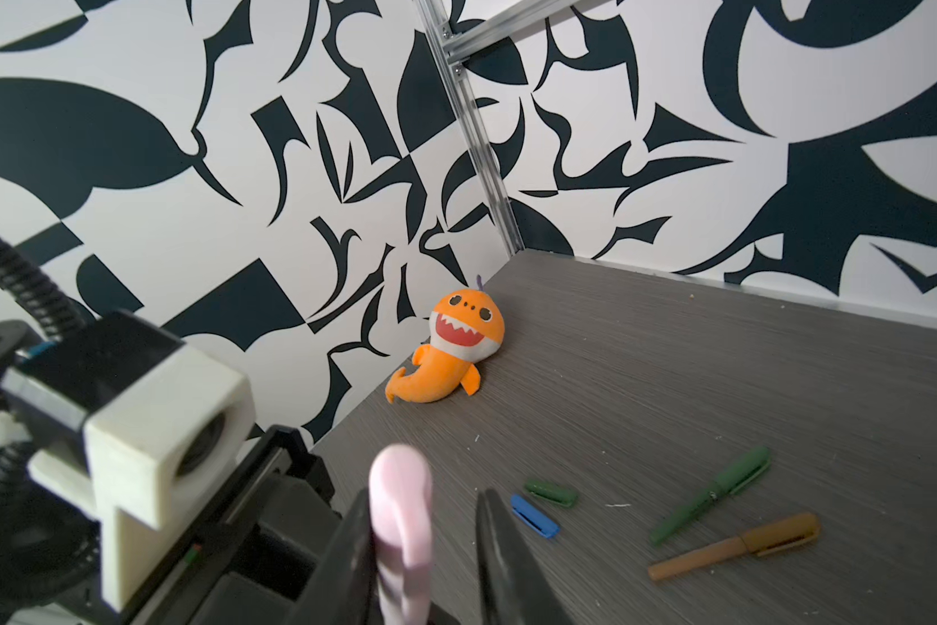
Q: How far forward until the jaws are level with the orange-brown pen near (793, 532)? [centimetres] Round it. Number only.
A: 13
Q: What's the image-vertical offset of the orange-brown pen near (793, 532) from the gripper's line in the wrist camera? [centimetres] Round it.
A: down by 21
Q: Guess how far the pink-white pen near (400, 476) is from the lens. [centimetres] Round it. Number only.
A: 7
